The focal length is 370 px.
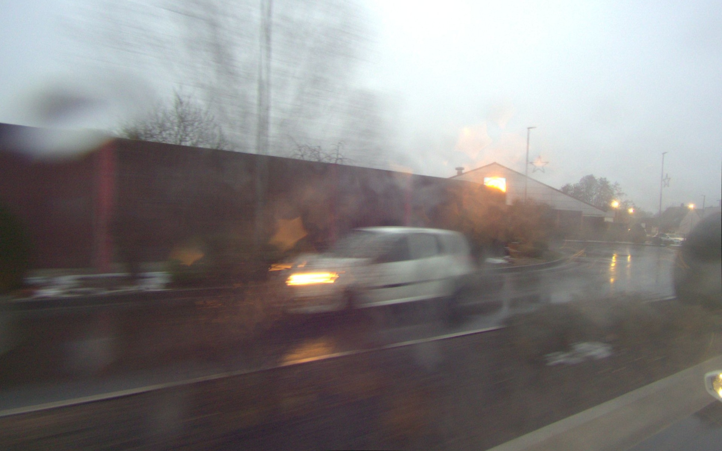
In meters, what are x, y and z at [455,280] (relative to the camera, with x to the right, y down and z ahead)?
(1.74, 0.95, 7.00)

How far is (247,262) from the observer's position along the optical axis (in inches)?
87.7

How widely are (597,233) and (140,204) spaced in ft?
139

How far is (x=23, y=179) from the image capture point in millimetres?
8018

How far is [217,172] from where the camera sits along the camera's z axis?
1873 millimetres

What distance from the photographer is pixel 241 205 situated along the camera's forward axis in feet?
7.33

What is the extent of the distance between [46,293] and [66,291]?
0.39 meters

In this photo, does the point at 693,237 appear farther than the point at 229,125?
Yes

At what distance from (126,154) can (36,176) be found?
8763mm

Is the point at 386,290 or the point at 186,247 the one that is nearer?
the point at 186,247

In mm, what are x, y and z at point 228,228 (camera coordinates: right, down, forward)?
(-764, -1, 2089)

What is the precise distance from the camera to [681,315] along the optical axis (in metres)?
5.17

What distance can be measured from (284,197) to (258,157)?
0.75 feet

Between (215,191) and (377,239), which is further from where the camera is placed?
(377,239)

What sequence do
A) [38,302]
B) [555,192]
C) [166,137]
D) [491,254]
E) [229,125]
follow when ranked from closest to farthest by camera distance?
[166,137] → [229,125] → [38,302] → [491,254] → [555,192]

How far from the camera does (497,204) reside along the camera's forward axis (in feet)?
57.3

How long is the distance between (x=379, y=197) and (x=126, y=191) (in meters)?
1.46

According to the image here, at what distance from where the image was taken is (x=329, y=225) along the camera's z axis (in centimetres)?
260

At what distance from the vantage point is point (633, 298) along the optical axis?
17.2 ft

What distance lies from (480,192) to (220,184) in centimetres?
1508

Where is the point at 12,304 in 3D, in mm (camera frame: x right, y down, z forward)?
(-5852, 1231, 6177)

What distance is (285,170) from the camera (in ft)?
5.74

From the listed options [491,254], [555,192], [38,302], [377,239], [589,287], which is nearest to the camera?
[377,239]
